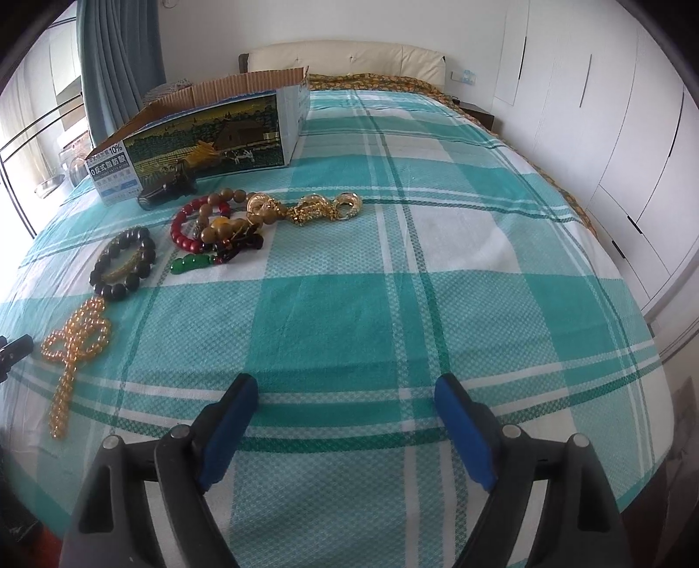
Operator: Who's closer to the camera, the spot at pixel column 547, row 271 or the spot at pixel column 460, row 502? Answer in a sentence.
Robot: It looks like the spot at pixel column 460, row 502 is nearer.
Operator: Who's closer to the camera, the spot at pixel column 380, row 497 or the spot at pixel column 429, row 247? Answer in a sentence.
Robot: It looks like the spot at pixel column 380, row 497 is nearer.
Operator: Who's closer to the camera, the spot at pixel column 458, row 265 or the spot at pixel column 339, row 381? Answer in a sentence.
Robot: It looks like the spot at pixel column 339, row 381 is nearer.
